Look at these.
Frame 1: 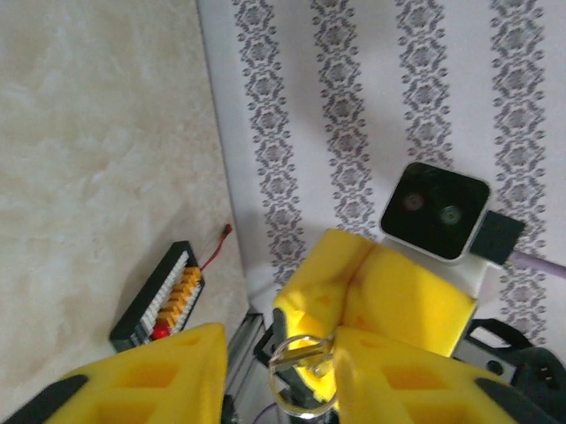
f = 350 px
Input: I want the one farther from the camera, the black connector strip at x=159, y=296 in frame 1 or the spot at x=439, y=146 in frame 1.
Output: the spot at x=439, y=146 in frame 1
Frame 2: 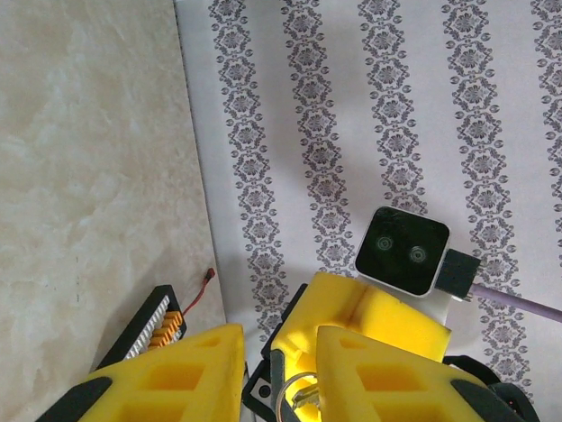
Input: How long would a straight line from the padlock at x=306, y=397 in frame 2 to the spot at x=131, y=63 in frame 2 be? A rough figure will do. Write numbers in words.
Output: four hundred thirty-six millimetres
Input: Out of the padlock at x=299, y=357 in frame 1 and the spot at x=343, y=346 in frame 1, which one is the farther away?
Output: the padlock at x=299, y=357 in frame 1
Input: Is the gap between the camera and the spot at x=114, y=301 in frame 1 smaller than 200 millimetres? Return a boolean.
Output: false
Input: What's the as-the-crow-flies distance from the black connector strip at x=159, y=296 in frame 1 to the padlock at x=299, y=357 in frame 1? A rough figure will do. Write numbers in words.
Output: two hundred sixty-one millimetres
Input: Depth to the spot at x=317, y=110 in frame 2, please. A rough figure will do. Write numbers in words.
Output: six hundred thirty-eight millimetres
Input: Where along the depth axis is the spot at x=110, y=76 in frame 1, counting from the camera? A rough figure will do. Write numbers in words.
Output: three hundred twenty-six millimetres
